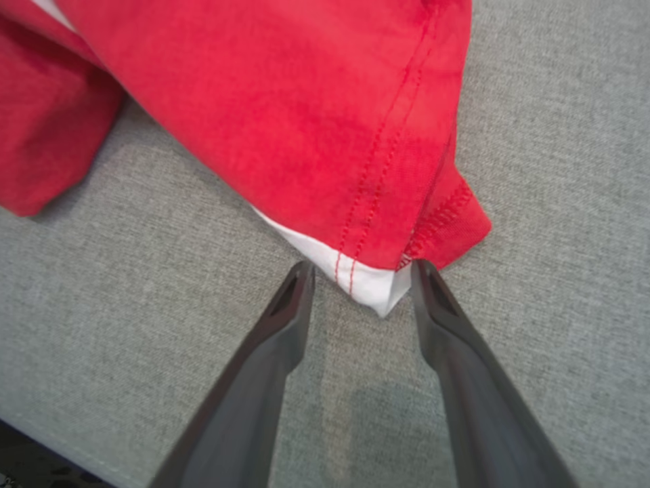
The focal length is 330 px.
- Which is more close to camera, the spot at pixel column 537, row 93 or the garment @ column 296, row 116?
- The garment @ column 296, row 116.
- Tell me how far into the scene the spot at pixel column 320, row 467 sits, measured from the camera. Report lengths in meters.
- 0.095 meters.
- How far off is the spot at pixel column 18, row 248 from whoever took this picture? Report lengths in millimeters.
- 126 millimeters.
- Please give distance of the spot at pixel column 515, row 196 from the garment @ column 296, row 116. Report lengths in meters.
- 0.073 meters.
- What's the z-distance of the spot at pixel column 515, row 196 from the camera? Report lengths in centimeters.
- 10.3 centimeters.
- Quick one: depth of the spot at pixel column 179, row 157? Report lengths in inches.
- 4.9 inches.
